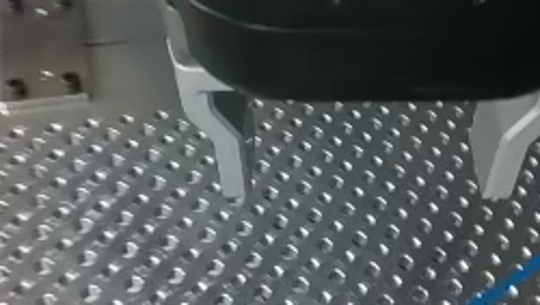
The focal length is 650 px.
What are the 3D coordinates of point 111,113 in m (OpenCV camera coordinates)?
(-0.094, -0.023, 0.400)

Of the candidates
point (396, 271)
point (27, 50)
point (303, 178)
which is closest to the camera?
point (396, 271)

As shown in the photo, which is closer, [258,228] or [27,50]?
[258,228]

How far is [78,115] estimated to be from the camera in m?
0.397

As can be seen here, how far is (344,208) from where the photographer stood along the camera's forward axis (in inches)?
14.70

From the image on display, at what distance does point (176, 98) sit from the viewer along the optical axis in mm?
413

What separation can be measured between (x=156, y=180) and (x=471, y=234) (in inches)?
7.12

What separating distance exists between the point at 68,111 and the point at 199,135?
0.078 m

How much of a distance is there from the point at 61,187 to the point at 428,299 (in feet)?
0.675

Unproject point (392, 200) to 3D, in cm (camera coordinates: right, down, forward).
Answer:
(7.1, 2.8, 37.6)

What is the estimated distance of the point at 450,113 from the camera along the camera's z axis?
42.7 cm

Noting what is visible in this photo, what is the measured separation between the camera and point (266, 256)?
0.345 metres

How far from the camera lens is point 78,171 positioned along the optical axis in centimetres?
37.4

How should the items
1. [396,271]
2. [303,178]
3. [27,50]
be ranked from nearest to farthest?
[396,271], [303,178], [27,50]

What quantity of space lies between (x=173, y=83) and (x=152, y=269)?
0.440 ft

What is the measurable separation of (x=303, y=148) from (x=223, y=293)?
11.0cm

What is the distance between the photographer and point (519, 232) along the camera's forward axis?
0.369 metres

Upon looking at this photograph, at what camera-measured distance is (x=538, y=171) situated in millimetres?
401

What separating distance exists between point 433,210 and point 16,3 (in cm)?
30.0

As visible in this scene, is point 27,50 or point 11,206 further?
point 27,50

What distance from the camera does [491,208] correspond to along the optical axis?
0.379 m

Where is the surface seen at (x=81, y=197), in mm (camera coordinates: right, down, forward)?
(-102, 25, 363)
